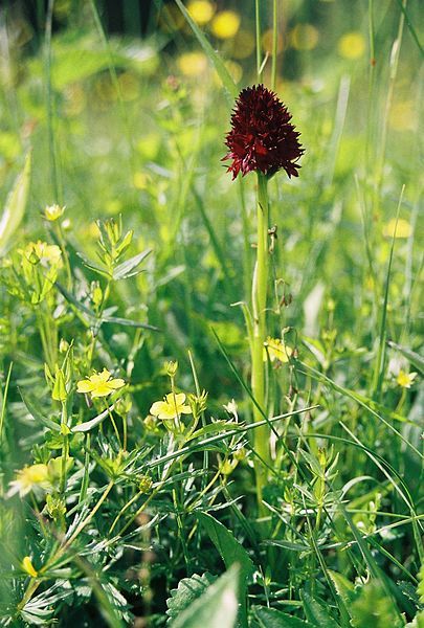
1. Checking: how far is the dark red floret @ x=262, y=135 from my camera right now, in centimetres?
I'd estimate 25.2 cm.
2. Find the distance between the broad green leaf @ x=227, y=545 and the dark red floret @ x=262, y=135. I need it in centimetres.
Looks like 9.7 cm.
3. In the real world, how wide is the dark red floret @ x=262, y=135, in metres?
Around 0.021 m across.
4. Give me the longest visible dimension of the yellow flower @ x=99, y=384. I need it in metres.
I'd put the yellow flower @ x=99, y=384 at 0.011 m.
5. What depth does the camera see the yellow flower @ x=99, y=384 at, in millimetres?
It's roughly 248 mm from the lens.
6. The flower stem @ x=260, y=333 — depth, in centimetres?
Around 27.1 cm.
